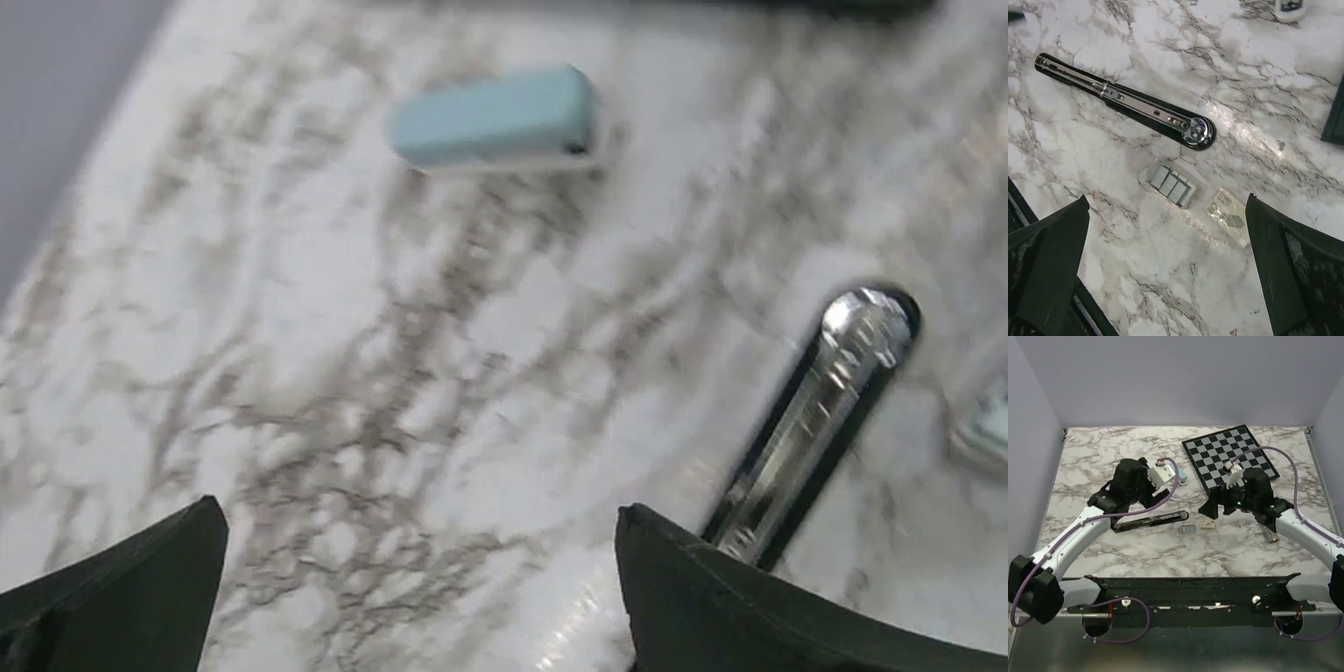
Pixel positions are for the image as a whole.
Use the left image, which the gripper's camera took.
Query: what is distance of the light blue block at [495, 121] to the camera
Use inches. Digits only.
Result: 12.0
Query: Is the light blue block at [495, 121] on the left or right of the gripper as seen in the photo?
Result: right
